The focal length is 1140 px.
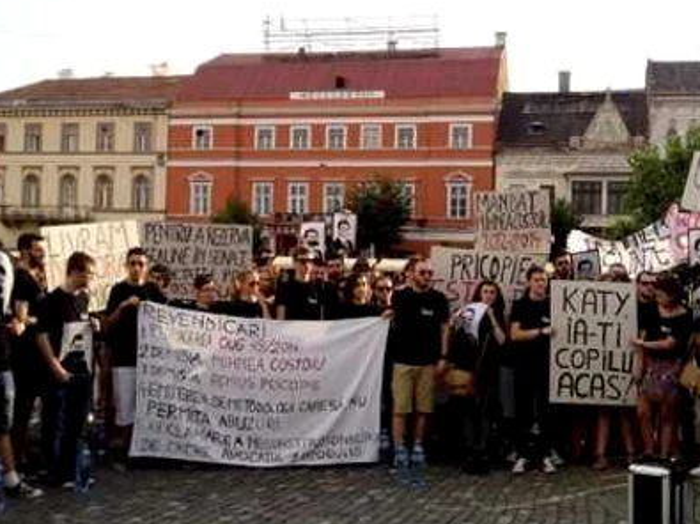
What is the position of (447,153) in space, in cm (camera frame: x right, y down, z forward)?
(562, -629, 6591)

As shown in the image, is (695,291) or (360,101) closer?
(695,291)

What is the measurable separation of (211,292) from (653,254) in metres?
7.35

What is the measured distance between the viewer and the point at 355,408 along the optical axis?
1104 centimetres

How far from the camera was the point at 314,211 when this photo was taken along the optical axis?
68.3 metres

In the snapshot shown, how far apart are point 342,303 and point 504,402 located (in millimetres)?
1992

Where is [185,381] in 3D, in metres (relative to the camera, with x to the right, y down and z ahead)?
(-1.55, 1.12, 10.73)

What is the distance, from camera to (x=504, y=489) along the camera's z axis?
9.69 m

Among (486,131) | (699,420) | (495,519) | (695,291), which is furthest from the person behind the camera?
(486,131)

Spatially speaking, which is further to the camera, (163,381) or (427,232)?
(427,232)

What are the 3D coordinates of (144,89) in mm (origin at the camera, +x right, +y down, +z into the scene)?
(-13512, -11359, 75199)

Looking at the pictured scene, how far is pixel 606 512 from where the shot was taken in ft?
28.6

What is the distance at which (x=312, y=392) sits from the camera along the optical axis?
434 inches

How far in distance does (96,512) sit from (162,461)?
7.29ft

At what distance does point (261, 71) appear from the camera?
7128 centimetres

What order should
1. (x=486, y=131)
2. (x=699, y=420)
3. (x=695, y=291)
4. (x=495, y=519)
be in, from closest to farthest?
(x=495, y=519), (x=699, y=420), (x=695, y=291), (x=486, y=131)

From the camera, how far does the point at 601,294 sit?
10.9 m

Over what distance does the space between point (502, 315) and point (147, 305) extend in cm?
342

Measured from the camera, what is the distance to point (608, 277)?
11541 mm

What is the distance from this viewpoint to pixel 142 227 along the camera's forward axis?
14.1 meters

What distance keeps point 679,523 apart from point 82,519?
4179 millimetres

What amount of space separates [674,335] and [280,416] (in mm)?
3730

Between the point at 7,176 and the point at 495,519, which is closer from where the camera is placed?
the point at 495,519
